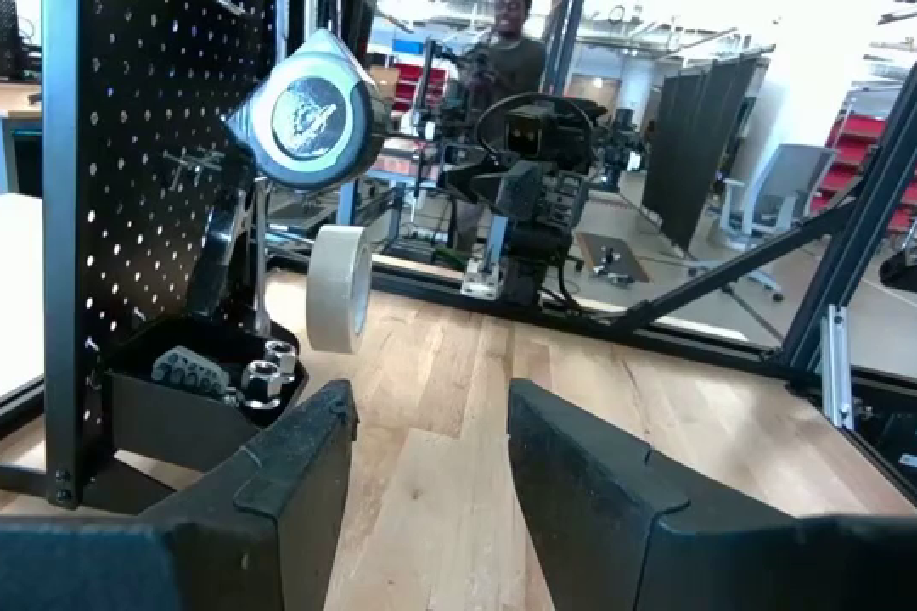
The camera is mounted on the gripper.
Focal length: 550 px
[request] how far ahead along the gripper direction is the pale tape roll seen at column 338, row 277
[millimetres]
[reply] Estimated 330 mm.
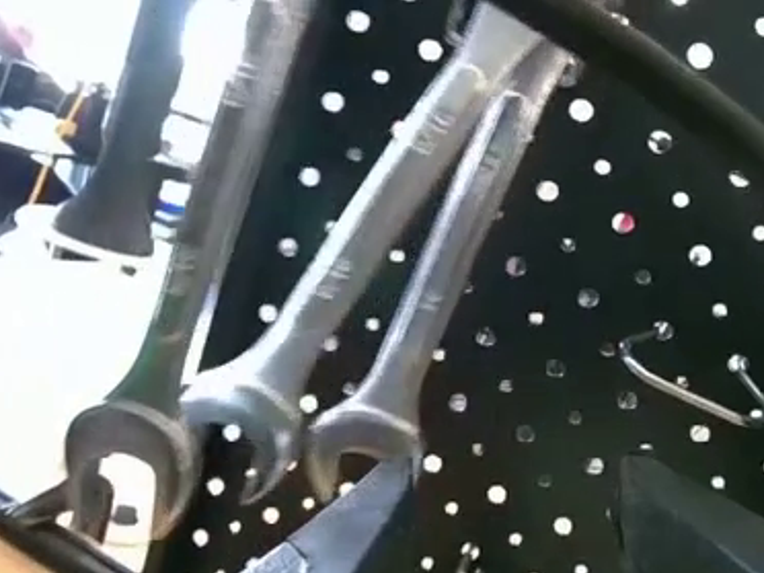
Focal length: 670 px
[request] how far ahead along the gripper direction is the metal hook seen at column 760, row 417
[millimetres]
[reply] Estimated 92 mm.
